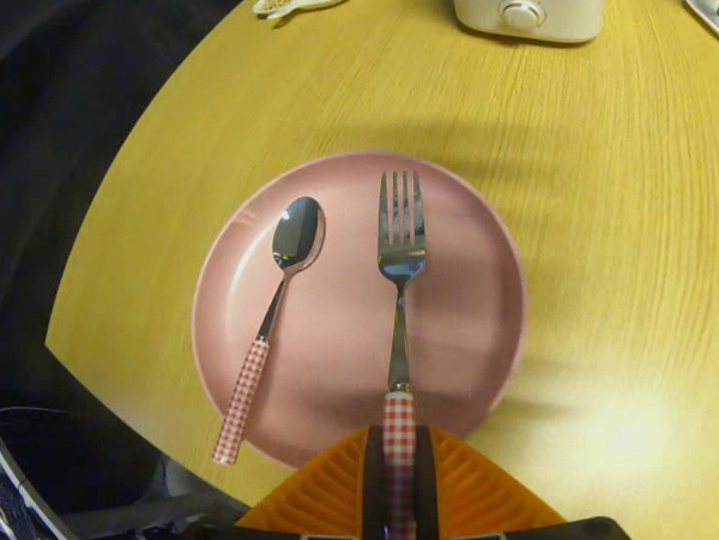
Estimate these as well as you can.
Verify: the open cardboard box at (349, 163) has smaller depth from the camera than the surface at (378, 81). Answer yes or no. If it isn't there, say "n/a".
n/a
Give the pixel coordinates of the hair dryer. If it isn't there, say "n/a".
n/a
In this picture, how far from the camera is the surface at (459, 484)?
9.5 centimetres
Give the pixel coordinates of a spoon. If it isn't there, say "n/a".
(273, 306)
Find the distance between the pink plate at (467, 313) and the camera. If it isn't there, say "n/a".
21.1 centimetres
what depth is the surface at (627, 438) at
16.2 centimetres
